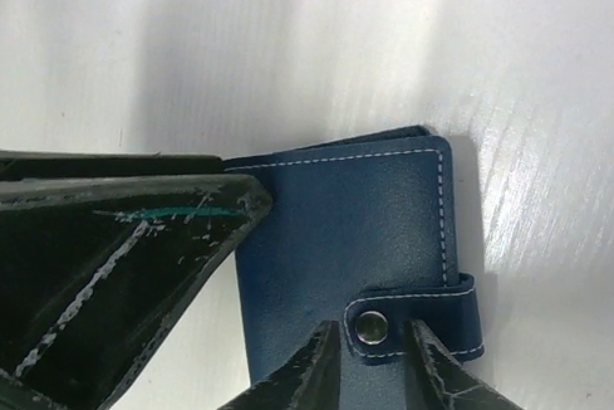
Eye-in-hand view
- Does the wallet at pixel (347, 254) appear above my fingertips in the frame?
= yes
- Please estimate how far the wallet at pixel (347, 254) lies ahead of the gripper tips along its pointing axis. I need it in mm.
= 25
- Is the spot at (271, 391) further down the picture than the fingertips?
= yes
